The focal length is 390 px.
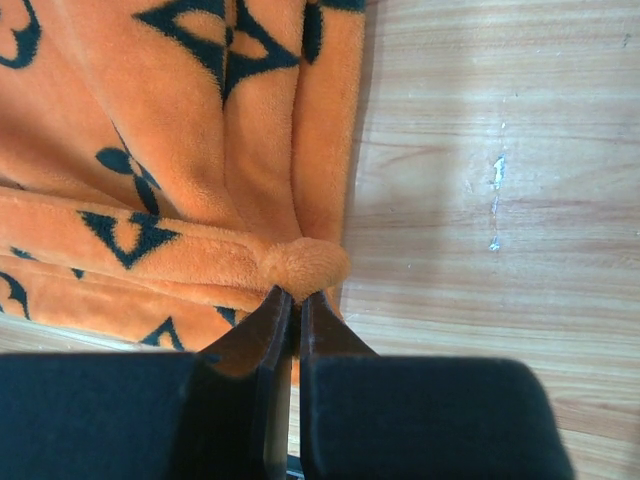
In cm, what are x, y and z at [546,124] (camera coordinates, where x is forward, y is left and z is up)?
(15.4, -9.2, 4.5)

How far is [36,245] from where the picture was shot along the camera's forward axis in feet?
0.63

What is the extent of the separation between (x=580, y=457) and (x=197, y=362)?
22.2 centimetres

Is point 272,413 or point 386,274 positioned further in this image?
point 386,274

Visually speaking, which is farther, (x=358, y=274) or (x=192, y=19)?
(x=358, y=274)

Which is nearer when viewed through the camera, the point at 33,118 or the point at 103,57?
the point at 103,57

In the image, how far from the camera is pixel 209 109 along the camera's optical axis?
0.16m

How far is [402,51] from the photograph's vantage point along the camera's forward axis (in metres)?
0.16

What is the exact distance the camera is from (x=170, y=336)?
0.23 metres

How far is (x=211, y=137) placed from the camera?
0.16m

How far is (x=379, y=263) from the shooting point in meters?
0.19

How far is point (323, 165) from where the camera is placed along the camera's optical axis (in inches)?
6.93

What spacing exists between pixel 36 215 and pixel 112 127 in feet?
0.19

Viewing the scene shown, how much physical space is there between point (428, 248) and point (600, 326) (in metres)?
0.08

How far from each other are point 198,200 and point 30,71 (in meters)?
0.13

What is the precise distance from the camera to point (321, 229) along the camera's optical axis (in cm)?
18.2

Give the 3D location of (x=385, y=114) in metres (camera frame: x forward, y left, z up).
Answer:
(0.172, -0.030, 0.055)

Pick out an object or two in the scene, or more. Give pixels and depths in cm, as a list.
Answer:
- pillowcase [299, 265]: 13.2 cm
